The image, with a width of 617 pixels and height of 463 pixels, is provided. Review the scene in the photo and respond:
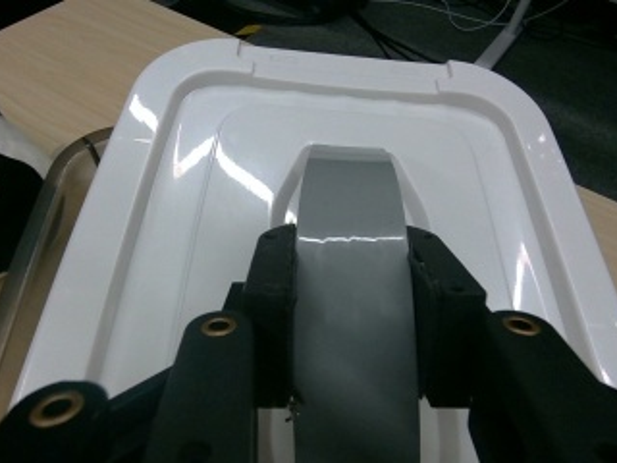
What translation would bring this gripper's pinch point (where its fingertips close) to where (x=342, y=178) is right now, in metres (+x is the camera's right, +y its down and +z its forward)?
(0.001, -0.022, 0.012)

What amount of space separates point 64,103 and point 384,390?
1.518 ft

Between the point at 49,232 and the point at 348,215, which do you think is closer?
the point at 348,215

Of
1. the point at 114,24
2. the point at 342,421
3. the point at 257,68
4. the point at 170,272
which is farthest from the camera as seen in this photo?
the point at 114,24

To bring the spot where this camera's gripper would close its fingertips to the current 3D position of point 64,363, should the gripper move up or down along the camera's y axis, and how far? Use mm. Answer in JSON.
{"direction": "down", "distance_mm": 30}

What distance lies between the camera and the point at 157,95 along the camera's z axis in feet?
0.654

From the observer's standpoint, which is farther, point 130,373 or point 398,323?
point 130,373

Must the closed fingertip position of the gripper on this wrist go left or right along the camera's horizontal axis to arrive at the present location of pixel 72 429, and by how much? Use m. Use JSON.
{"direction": "left", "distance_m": 0.039}

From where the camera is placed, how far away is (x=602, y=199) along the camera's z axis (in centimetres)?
41.4

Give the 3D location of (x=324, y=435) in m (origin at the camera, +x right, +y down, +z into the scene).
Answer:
(0.003, 0.040, 0.083)

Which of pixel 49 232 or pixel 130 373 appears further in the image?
pixel 49 232

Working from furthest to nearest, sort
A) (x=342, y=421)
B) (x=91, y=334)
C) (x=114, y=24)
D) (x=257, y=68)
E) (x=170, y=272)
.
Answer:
(x=114, y=24), (x=257, y=68), (x=170, y=272), (x=91, y=334), (x=342, y=421)

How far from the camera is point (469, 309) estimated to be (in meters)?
0.077

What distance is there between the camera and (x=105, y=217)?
0.163m

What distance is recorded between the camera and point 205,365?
6.2cm

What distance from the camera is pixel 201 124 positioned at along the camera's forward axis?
203 mm

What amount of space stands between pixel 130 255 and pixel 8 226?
0.138 metres

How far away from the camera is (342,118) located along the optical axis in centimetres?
21.3

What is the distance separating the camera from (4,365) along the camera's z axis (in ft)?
0.532

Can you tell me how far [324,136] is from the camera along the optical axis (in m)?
0.206

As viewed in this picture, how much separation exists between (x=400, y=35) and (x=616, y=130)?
0.890 metres

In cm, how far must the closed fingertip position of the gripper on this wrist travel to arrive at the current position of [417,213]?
8.7

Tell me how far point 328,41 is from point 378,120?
1.617m

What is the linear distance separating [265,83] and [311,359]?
167 millimetres

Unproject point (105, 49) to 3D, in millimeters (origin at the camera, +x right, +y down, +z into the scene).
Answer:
(-237, -212, 484)

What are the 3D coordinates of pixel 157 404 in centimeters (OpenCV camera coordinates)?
(-2.5, 2.8, 6.8)

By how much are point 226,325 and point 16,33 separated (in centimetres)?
58.4
